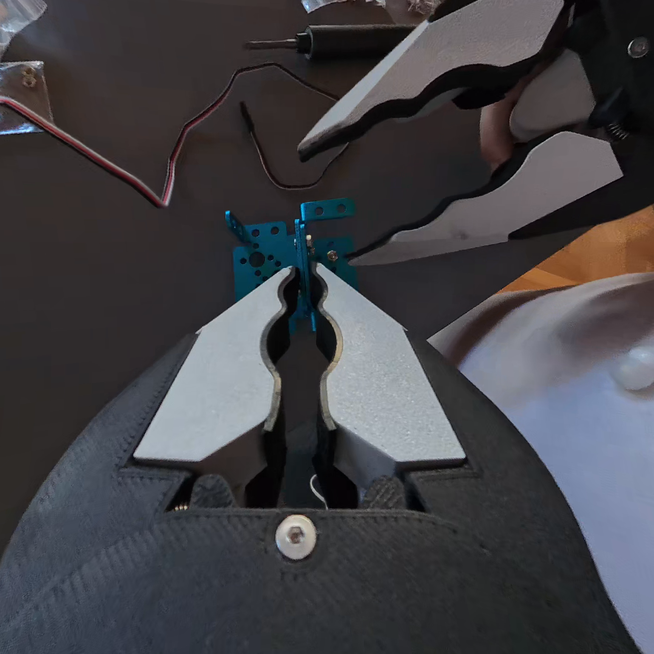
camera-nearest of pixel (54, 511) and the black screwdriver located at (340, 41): pixel (54, 511)
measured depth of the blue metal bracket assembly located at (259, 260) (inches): 6.6
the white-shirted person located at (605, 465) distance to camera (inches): 5.5
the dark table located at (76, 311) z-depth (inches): 5.8
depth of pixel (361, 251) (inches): 5.8
